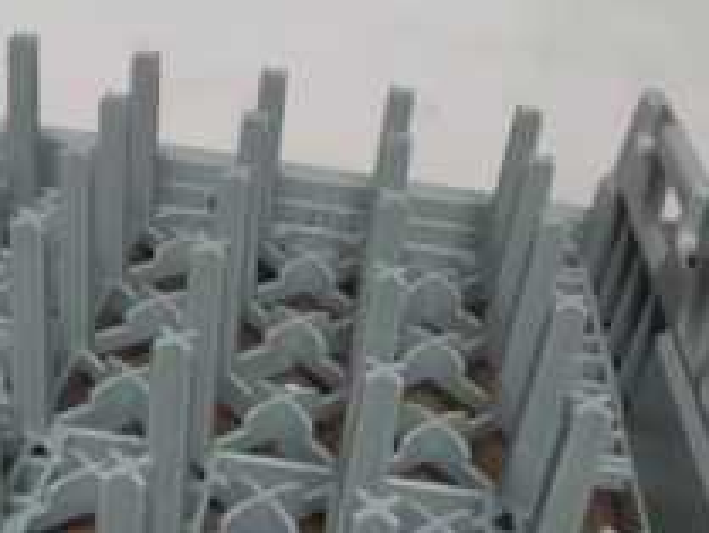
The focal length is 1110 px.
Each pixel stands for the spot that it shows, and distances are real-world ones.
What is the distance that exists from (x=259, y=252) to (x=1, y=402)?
0.539ft

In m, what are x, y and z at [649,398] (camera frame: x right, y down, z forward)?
(0.102, 0.047, 0.386)

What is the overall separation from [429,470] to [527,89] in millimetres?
275

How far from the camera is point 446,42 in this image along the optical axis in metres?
0.581

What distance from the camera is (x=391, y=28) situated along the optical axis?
57.8 cm

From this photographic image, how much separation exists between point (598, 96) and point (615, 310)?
18.0 centimetres

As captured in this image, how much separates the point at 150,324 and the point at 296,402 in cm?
7.5

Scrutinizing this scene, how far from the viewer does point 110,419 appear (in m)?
0.367

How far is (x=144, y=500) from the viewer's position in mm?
224

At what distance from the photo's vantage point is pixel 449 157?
607 mm

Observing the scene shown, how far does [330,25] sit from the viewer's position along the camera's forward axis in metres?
0.578

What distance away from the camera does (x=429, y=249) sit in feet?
1.657

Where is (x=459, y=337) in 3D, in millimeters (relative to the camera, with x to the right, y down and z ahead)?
(40, 28, 427)

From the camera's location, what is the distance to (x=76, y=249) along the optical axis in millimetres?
382

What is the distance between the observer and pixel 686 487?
13.12 inches

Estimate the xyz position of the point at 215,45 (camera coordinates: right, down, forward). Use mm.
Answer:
(-74, -114, 583)
